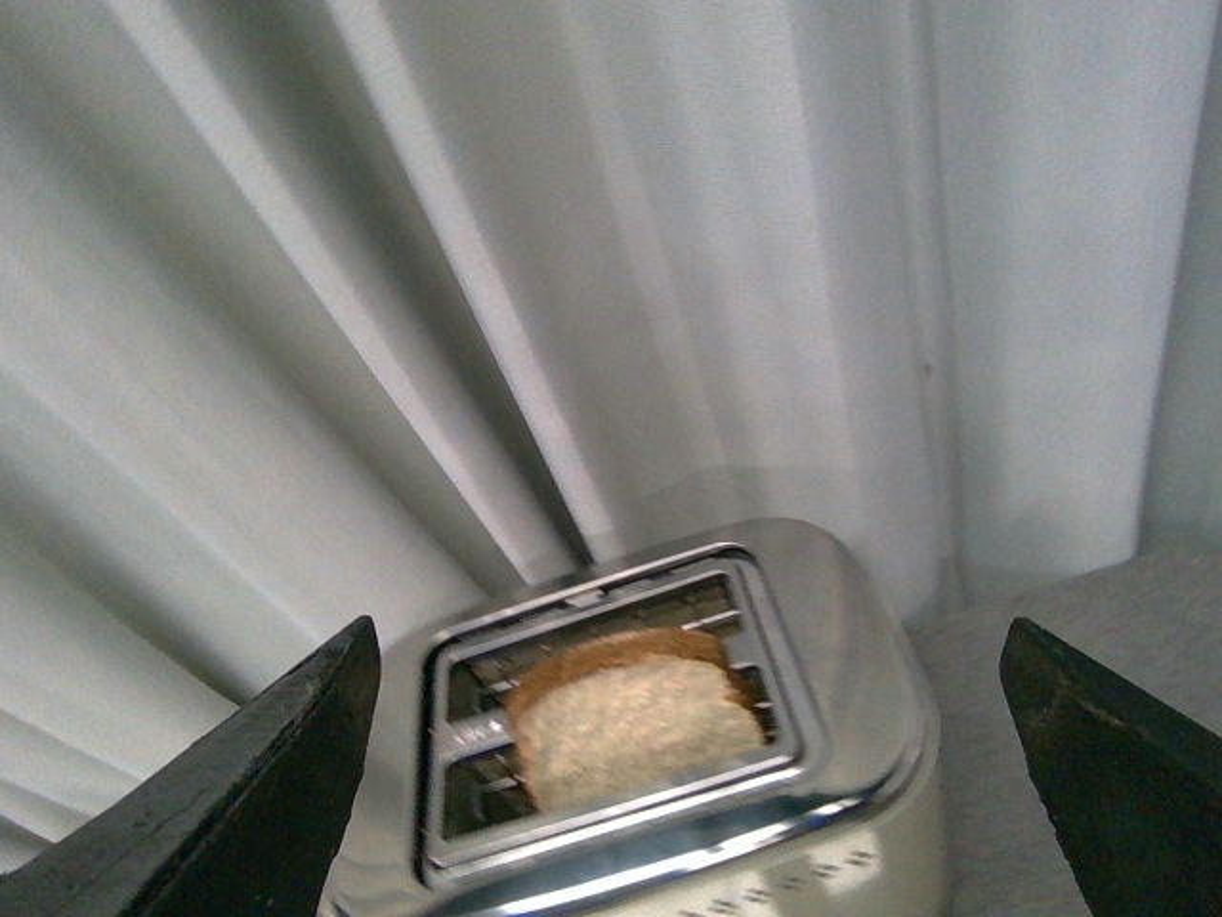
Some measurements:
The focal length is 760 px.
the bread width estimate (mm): 61
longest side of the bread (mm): 96
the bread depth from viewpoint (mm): 295
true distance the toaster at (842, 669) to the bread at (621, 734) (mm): 90
